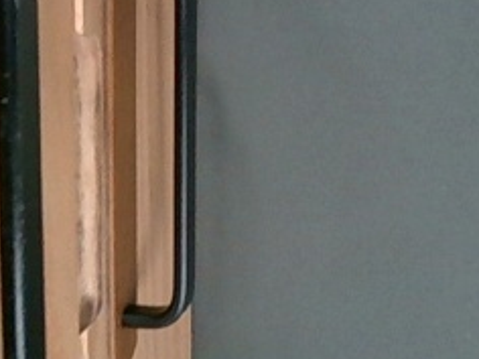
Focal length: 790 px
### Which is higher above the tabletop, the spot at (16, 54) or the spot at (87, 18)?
spot at (16, 54)

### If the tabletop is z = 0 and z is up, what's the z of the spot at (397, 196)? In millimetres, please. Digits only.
0

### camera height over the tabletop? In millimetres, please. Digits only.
456

